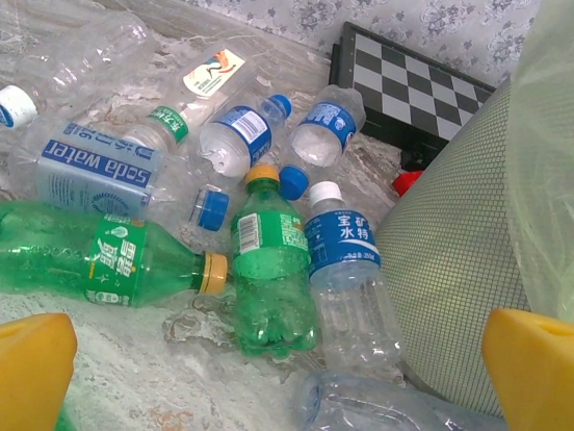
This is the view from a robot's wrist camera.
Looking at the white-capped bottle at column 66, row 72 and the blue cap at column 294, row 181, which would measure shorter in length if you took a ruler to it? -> blue cap
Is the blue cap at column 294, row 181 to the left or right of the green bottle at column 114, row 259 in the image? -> right
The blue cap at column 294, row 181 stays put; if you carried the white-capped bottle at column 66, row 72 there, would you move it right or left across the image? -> right
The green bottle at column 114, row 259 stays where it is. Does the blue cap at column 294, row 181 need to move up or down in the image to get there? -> down
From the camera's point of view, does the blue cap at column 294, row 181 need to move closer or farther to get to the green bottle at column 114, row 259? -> closer
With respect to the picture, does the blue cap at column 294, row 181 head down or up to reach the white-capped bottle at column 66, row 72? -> up
